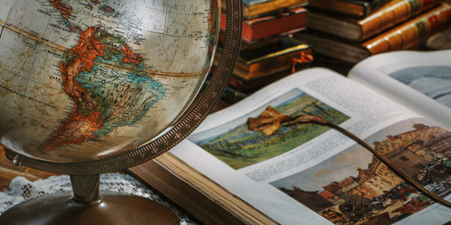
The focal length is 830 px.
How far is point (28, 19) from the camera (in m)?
0.846
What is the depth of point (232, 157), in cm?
108.4
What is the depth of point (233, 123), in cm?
115.1
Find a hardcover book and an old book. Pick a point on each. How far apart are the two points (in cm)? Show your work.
Hardcover book: pixel (269, 58), depth ~ 131.2 cm
Old book: pixel (271, 24), depth ~ 131.8 cm
Difference in the image plane ~ 5.5 cm
Depth difference = 131.8 - 131.2 = 0.6 cm
Distance = sqrt(difference in the image plane**2 + depth difference**2) = sqrt(5.5**2 + 0.6**2) = 5.5 cm
